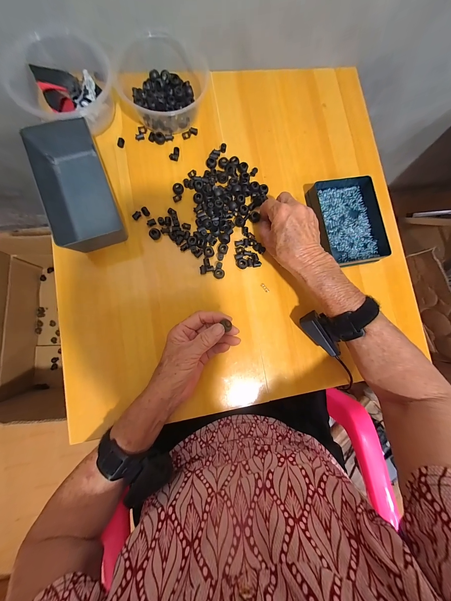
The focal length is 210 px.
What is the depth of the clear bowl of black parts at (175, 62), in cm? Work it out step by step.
Edges: (161, 31), (161, 133)
True size ≈ 17.3 cm
Size in pixels = 133 - 31 = 102 px
Depth = focal length × true size / size in pixels = 210 × 17.3 / 102 = 35.6 cm
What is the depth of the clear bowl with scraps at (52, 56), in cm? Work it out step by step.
Edges: (0, 78), (111, 78)
True size ≈ 17.3 cm
Size in pixels = 111 - 0 = 111 px
Depth = focal length × true size / size in pixels = 210 × 17.3 / 111 = 32.7 cm
